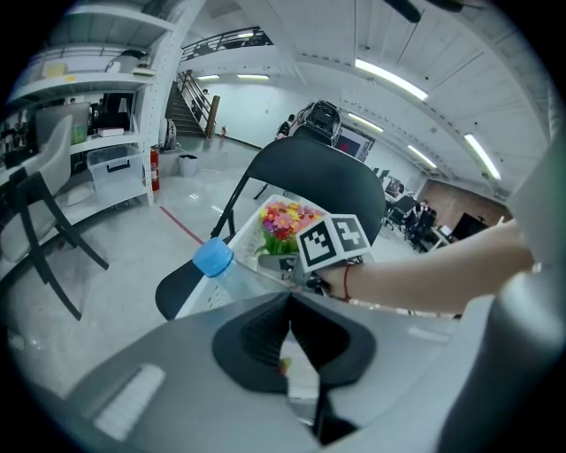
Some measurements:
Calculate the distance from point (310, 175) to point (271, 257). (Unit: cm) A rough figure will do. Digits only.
26
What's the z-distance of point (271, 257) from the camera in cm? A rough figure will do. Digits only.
24
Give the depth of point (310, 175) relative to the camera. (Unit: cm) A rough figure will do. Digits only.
37
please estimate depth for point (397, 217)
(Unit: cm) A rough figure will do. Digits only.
210
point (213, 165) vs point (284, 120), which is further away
point (284, 120)
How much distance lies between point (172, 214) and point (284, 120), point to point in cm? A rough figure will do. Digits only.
400
